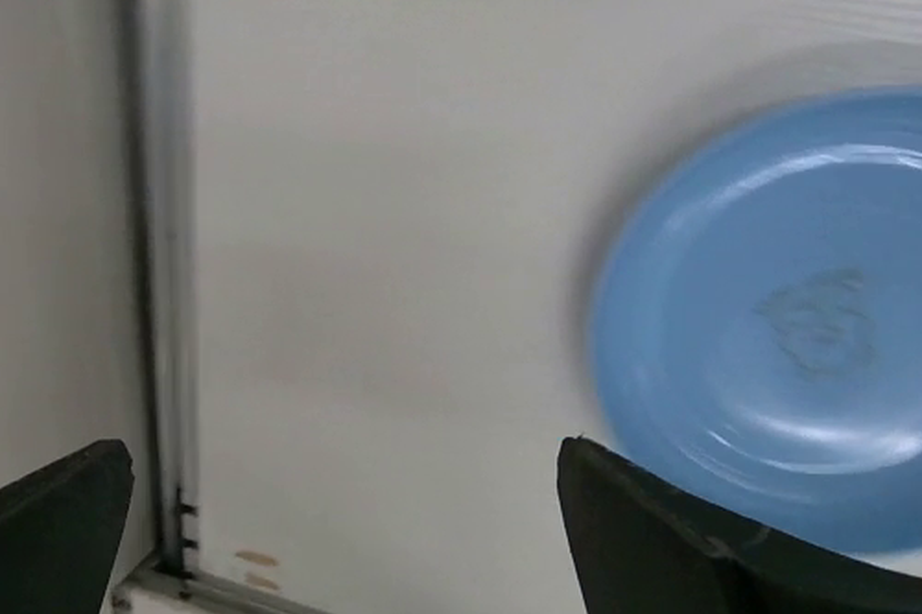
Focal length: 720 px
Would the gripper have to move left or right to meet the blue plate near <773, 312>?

right

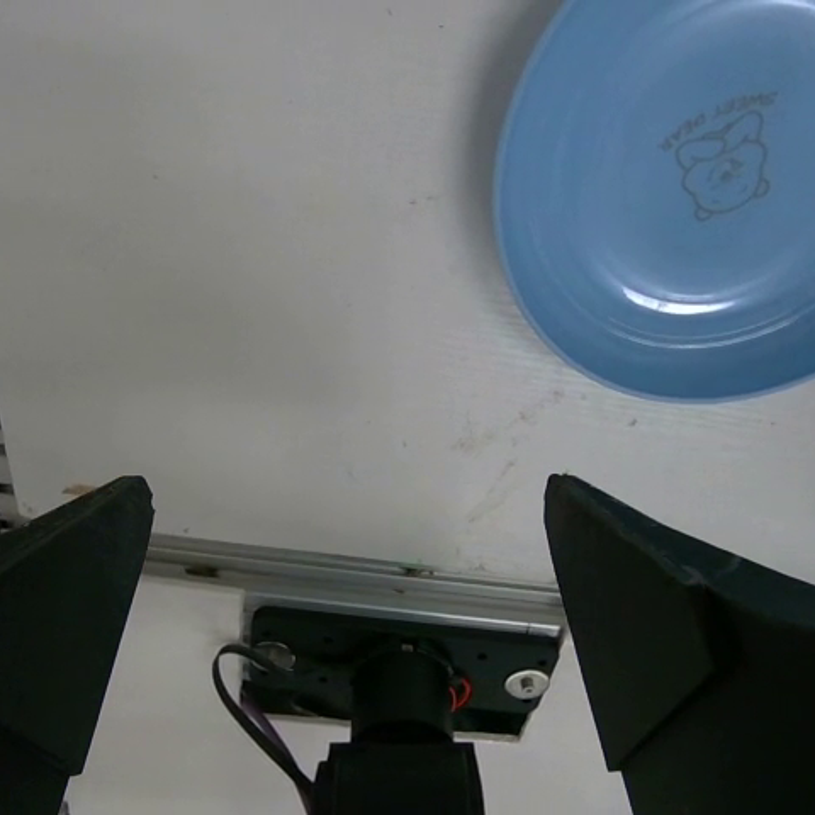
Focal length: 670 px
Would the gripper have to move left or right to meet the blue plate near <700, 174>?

right

